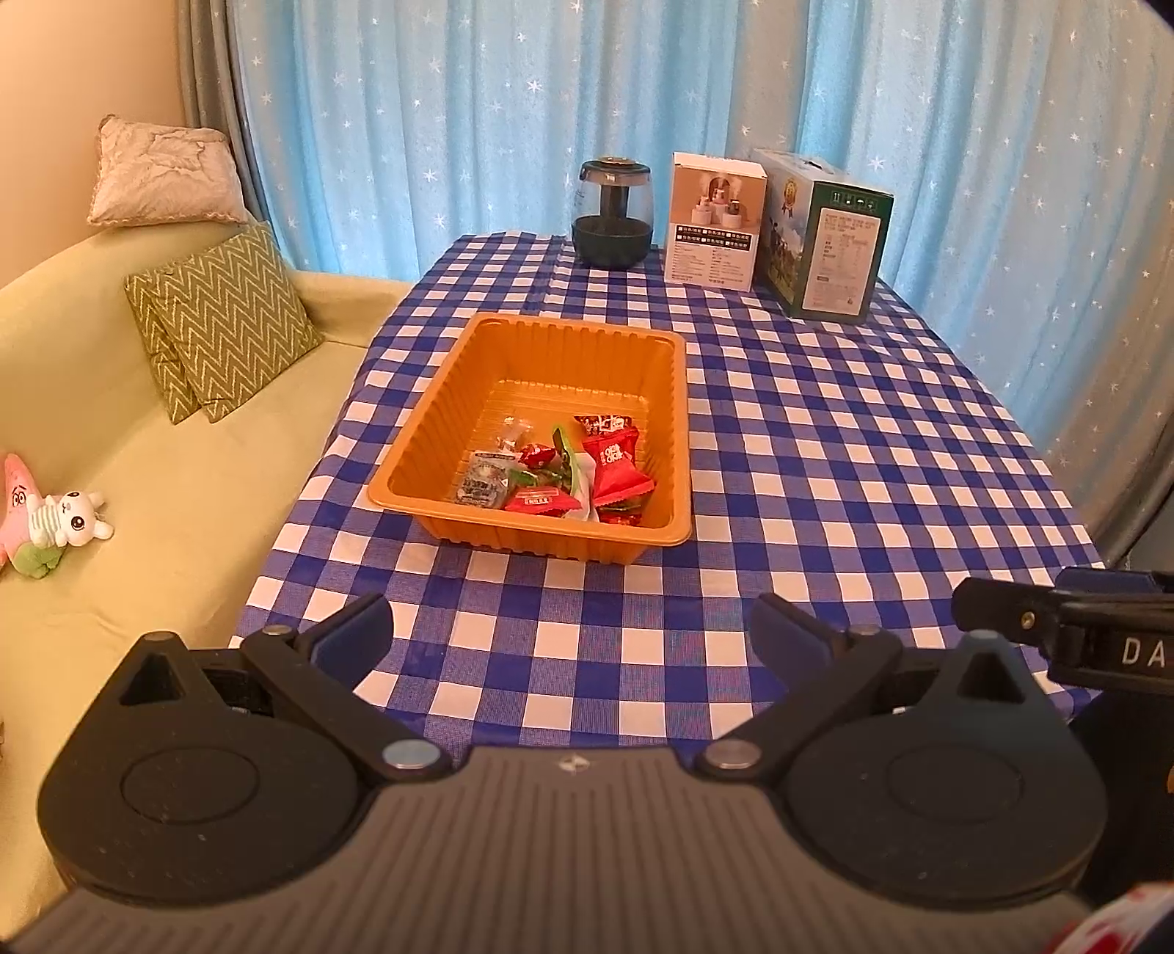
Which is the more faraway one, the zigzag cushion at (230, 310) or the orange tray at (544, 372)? the zigzag cushion
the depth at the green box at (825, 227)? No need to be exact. 62 cm
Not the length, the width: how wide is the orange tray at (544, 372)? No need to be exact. 21 cm
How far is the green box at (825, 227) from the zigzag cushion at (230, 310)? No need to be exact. 120 cm
